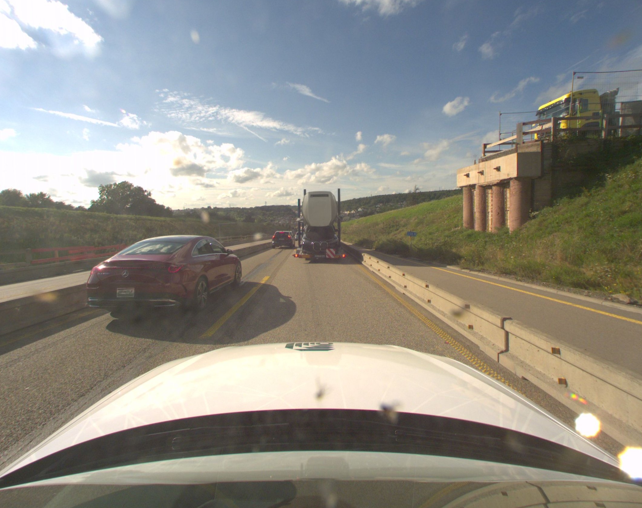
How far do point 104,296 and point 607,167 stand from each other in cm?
2006

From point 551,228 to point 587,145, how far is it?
5.35m

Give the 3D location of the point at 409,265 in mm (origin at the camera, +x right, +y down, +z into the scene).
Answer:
(3798, 447, 13083)

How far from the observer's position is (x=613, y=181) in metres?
13.5

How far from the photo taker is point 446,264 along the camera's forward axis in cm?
1267

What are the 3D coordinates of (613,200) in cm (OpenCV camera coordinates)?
(1174, -218, 1234)

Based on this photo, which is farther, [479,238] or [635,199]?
[479,238]

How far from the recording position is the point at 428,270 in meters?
11.2

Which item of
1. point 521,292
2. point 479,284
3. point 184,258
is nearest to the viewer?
point 184,258

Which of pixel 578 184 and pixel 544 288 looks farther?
pixel 578 184

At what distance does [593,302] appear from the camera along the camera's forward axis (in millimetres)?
6353

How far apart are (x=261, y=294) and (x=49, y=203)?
82.6m

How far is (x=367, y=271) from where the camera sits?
1111cm

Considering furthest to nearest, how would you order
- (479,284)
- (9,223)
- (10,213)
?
(10,213), (9,223), (479,284)

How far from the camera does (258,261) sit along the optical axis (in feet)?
49.9

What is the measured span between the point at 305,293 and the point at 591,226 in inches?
466

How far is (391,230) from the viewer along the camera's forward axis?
38.1 meters

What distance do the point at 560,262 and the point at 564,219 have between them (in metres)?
5.58

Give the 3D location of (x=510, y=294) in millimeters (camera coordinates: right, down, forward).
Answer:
(4391, 900, 7194)

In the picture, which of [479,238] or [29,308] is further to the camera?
[479,238]

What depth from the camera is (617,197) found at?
12230mm

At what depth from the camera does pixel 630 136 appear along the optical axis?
15.0 m

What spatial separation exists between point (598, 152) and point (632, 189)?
3772 mm
